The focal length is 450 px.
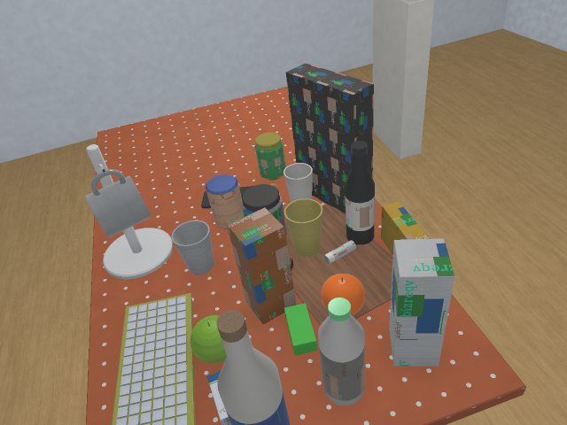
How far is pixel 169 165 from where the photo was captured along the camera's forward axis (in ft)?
4.327

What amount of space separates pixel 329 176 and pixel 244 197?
20.9 cm

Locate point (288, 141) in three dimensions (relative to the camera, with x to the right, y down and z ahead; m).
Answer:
(0.014, -0.211, 1.346)

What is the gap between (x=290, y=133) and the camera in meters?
1.381

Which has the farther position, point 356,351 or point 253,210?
point 253,210

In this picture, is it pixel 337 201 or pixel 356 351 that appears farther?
pixel 337 201

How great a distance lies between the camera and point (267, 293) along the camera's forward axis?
80.3 cm

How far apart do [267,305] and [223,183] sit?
1.064 feet

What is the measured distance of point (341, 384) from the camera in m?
0.668

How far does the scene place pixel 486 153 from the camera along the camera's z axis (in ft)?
8.899

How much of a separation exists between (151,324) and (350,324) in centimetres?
41.8

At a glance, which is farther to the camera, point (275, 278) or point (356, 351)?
point (275, 278)

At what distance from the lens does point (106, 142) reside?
146.9 cm

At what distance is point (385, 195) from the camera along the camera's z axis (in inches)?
99.12

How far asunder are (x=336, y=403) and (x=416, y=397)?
0.411 feet

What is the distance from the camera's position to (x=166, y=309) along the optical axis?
881mm

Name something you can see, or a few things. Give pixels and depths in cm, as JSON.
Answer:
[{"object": "mug", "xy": [117, 204], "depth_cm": 81.1}, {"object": "box", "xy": [330, 126], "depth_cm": 94.1}, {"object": "bottle", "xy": [360, 197], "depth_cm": 89.2}]

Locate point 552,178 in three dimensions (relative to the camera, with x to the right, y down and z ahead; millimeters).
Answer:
(1459, -185, 2465)
